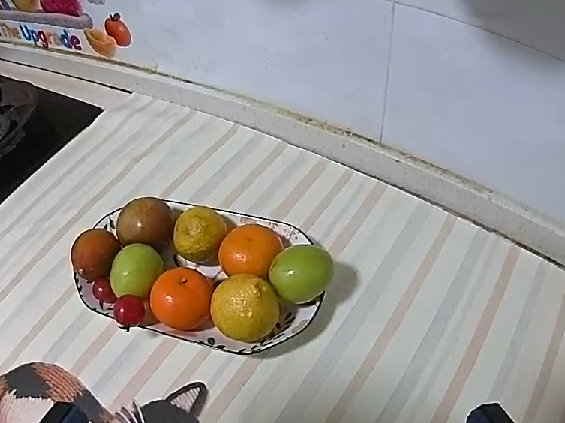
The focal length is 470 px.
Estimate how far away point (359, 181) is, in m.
0.562
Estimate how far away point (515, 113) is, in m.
0.393
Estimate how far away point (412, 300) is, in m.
0.466
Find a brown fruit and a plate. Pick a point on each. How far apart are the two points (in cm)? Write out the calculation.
Brown fruit: at (92, 255), depth ≈ 45.2 cm
Plate: at (293, 316), depth ≈ 45.0 cm
Offset across the image ≈ 21.3 cm
Depth offset = 45.2 - 45.0 = 0.2 cm
Total distance = sqrt(offset across the image^2 + depth offset^2) = sqrt(21.3^2 + 0.2^2) = 21.3 cm
